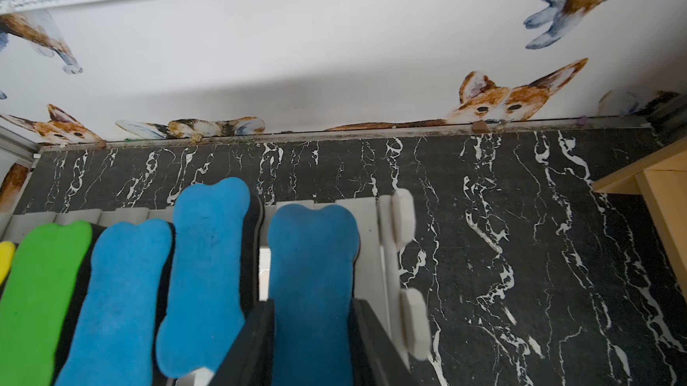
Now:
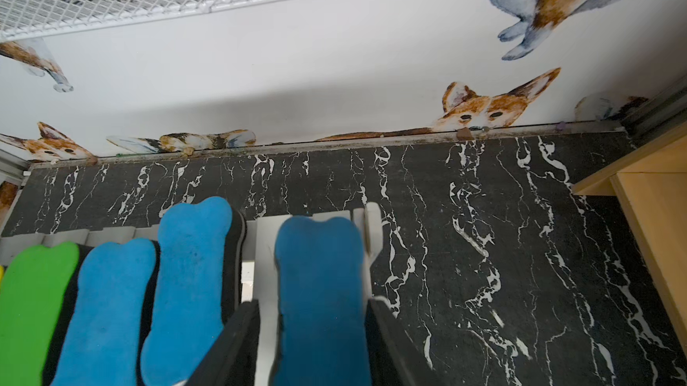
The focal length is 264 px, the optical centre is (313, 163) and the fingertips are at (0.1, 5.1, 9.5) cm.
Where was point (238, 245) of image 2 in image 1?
[256, 229]
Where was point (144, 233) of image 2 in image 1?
[158, 214]
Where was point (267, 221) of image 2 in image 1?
[271, 208]
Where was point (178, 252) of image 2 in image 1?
[194, 234]
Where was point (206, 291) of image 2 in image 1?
[223, 276]
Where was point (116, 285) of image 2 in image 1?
[131, 266]
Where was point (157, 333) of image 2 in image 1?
[173, 318]
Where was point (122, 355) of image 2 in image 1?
[137, 340]
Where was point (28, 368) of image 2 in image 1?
[41, 349]
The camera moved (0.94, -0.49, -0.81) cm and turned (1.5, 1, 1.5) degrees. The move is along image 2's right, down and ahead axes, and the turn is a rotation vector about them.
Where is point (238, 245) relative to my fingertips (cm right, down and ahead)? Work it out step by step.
Same point in image 1: (256, 229)
Lens distortion: small
Without the rotation = (256, 229) rotated by (-1.5, -1, -1.5) degrees = (253, 238)
Parallax in x = 253 - 238 = 15 px
Pixels from centre = 253 - 313 = -60 px
Depth = (focal length * move right - pixels from centre * move ahead) / parallax = (264 * 0.94 - (-60) * (-0.81)) / 15 = (248.16 - 48.6) / 15 = 199.56 / 15 = 13.3 cm
Right of the camera: about -3.8 cm
Down from the camera: about 3.9 cm
From the fingertips = (right, down, depth) - fingertips = (-3.8, 3.9, 13.3) - (0.1, 5.1, 9.5) = (-3.9, -1.2, 3.8) cm
Would closing now pinch that exact spot? no
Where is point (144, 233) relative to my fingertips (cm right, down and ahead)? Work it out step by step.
Same point in image 1: (158, 214)
Lens distortion: small
Without the rotation = (158, 214) rotated by (-1.5, -1, -1.5) degrees = (152, 226)
Parallax in x = 152 - 144 = 8 px, too small to triangulate
Depth: about 15.5 cm
Right of the camera: about -9.9 cm
Down from the camera: about 3.8 cm
From the fingertips = (right, down, depth) - fingertips = (-9.9, 3.8, 15.5) - (0.1, 5.1, 9.5) = (-10.0, -1.3, 6.0) cm
Would closing now pinch that exact spot? no
